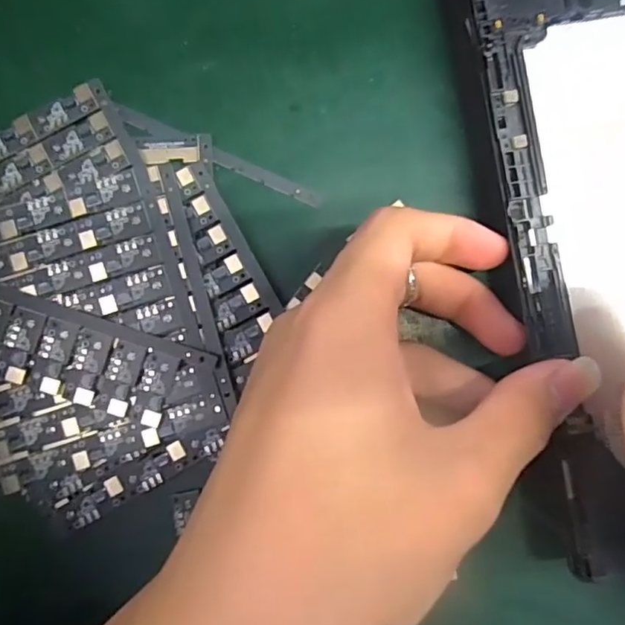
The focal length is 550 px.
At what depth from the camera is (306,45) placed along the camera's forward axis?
212 millimetres

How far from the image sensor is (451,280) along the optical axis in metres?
0.19

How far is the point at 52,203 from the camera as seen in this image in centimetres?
19.7

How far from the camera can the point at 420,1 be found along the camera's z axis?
21.0cm

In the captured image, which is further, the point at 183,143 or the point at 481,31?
the point at 183,143

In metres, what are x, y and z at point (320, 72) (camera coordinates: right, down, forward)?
(0.003, -0.093, 0.211)

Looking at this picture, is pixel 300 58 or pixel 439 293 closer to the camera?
pixel 439 293

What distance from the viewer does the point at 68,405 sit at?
19.3 cm

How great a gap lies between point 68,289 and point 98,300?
11 millimetres

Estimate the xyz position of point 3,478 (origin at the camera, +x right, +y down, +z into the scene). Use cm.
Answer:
(-10.7, 5.7, 19.2)

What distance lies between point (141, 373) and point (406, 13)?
0.554 ft

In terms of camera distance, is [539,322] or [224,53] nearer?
[539,322]

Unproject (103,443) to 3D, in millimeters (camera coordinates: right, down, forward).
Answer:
(-73, 46, 193)

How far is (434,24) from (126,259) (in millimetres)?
147

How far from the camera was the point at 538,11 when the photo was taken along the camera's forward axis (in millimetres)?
185

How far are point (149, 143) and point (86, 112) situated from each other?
26 millimetres

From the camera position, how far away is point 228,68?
211mm

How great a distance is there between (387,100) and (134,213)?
0.10 meters

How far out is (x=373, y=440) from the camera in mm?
133

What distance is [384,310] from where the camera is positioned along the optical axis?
14.8 centimetres

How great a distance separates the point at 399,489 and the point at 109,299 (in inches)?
4.82
